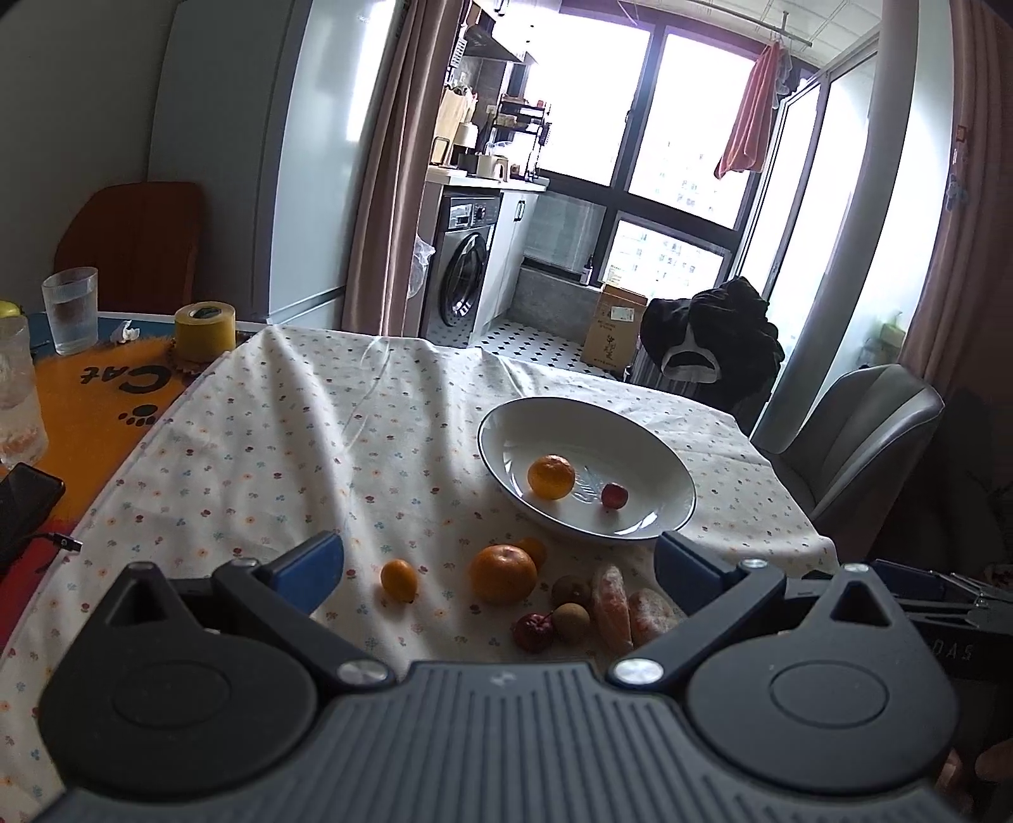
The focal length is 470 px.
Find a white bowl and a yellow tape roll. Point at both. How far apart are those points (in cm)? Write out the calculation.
White bowl: at (606, 447), depth ≈ 48.5 cm
Yellow tape roll: at (206, 326), depth ≈ 45.9 cm
Offset across the image ≈ 47.0 cm
Depth offset = 48.5 - 45.9 = 2.6 cm
Distance = sqrt(offset across the image^2 + depth offset^2) = sqrt(47.0^2 + 2.6^2) = 47.1 cm
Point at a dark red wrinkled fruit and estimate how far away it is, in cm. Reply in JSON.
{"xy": [532, 632], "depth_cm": 27.4}
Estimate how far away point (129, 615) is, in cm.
6.5
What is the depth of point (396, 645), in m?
0.253
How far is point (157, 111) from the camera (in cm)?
78.8
